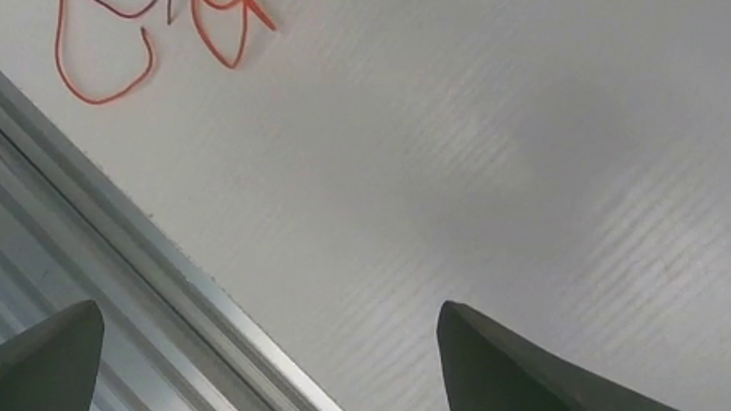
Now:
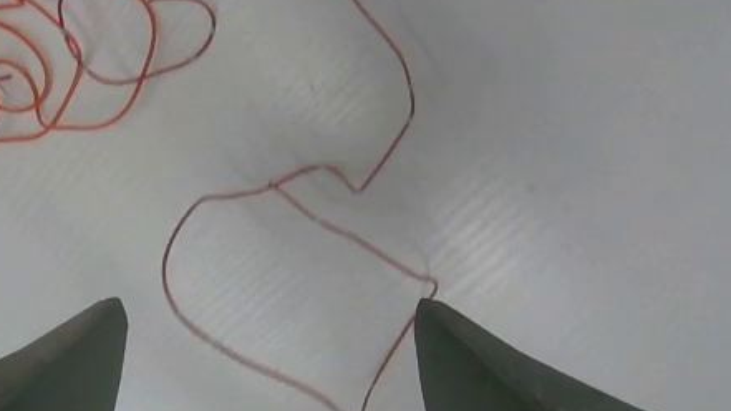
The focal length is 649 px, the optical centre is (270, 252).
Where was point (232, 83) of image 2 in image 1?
out of view
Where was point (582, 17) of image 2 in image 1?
out of view
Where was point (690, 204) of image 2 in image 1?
out of view
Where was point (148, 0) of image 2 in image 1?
out of view
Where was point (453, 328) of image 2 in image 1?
on the gripper
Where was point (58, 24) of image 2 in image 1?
out of view
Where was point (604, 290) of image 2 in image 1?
out of view
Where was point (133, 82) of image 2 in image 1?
out of view
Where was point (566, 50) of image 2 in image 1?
out of view
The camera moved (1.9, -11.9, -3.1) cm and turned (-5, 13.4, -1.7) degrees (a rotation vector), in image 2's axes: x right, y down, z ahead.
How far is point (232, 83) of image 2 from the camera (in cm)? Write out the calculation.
Same point in image 1: out of view, so can't triangulate
Depth by eye ≈ 27.2 cm
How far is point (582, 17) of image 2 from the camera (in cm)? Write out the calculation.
Same point in image 1: out of view, so can't triangulate
Depth by eye ≈ 24.4 cm
